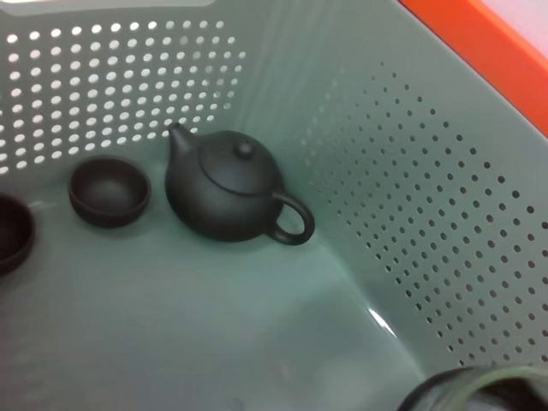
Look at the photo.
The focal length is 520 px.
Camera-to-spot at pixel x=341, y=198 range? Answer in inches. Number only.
13.9
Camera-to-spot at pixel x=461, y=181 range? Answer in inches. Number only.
11.0
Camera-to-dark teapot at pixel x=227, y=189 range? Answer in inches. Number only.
12.5
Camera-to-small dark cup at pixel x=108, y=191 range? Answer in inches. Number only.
12.7
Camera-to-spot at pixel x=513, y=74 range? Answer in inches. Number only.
9.6
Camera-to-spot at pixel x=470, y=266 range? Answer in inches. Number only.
11.5
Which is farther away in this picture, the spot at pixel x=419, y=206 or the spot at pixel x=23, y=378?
spot at pixel x=419, y=206
